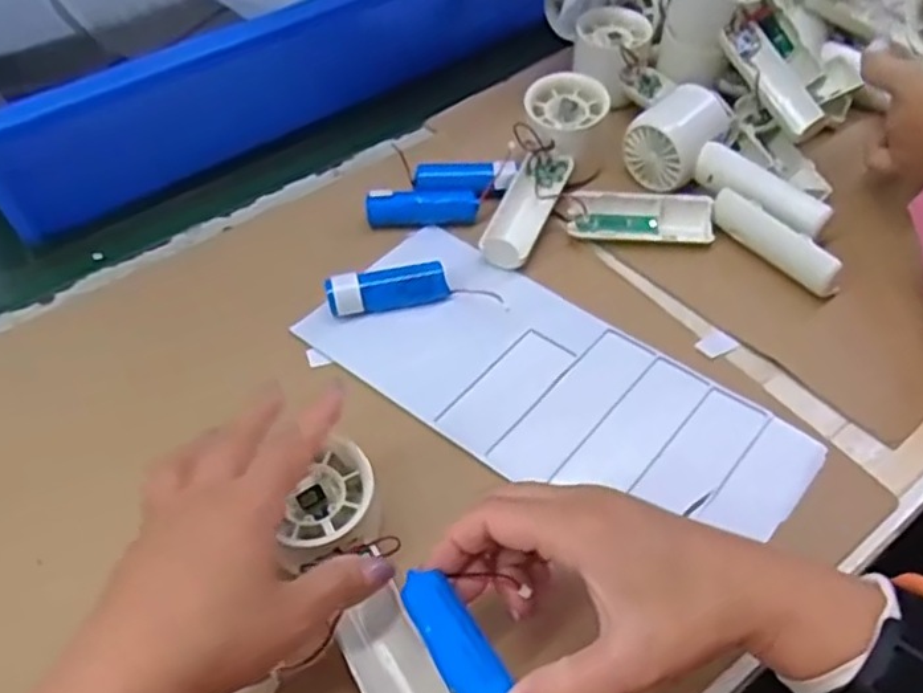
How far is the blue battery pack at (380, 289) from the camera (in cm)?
49.8
